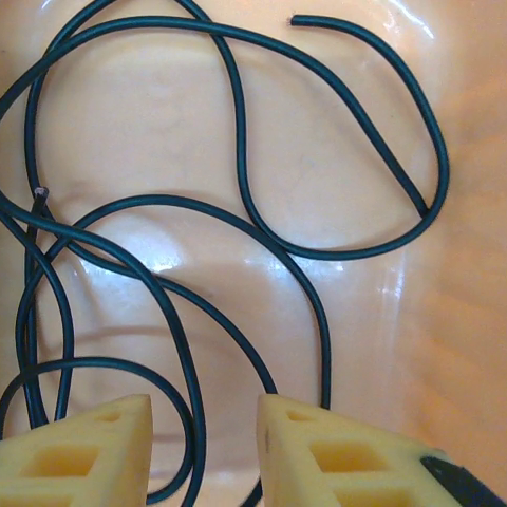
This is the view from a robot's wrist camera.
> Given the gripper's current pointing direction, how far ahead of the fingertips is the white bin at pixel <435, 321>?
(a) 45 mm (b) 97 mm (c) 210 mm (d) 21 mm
(a)
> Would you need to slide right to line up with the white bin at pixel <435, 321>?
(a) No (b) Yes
(b)
